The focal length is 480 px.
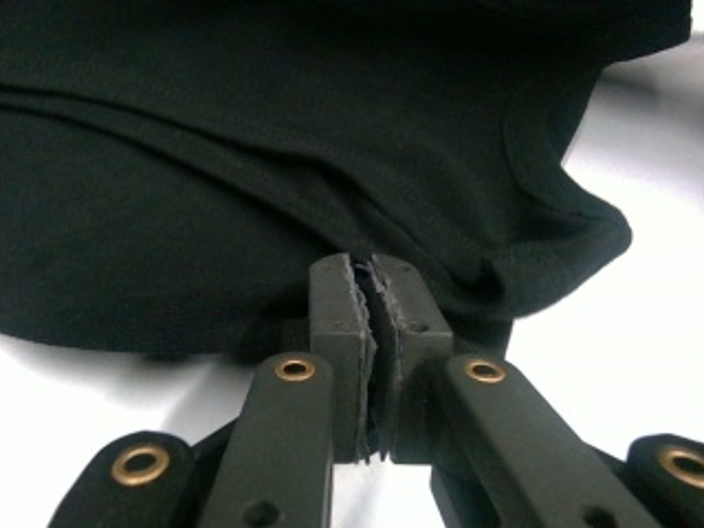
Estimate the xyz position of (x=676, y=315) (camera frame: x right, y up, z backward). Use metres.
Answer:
(0.112, -0.018, -0.173)

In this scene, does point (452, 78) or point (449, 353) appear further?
point (452, 78)

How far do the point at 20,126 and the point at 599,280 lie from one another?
0.679 feet

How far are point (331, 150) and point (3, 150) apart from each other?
10.7 cm

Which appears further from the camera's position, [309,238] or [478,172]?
[478,172]

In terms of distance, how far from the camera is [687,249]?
192 mm

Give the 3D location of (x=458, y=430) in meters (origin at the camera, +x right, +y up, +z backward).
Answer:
(0.015, -0.023, -0.067)

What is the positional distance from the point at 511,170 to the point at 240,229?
0.325 ft

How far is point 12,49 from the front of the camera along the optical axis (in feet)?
0.549

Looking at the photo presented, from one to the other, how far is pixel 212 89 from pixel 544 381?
0.153 m

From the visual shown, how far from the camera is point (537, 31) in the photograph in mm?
217

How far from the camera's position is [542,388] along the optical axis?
0.145 m

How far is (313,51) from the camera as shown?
198 millimetres

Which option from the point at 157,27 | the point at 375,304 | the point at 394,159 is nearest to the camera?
the point at 375,304

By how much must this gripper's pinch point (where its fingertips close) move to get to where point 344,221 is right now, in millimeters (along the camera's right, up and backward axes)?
(-4, 21, -35)

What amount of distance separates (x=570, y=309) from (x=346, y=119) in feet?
0.336

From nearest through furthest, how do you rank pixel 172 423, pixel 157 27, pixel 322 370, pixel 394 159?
pixel 322 370, pixel 172 423, pixel 394 159, pixel 157 27

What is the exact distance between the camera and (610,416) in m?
0.145

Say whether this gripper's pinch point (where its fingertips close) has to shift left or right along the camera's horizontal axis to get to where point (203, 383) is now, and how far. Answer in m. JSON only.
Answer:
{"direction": "left", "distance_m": 0.040}

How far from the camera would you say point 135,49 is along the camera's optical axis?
0.601 ft

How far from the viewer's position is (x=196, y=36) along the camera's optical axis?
193 mm

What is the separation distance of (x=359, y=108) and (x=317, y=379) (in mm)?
136

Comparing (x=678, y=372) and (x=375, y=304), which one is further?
(x=678, y=372)

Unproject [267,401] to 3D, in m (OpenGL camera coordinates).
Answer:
(-0.012, -0.019, -0.065)

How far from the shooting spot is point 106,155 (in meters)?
0.153

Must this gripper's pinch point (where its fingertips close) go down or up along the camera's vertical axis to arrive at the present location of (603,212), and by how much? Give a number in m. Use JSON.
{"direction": "up", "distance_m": 0.024}

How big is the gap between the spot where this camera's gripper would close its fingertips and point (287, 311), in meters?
0.022
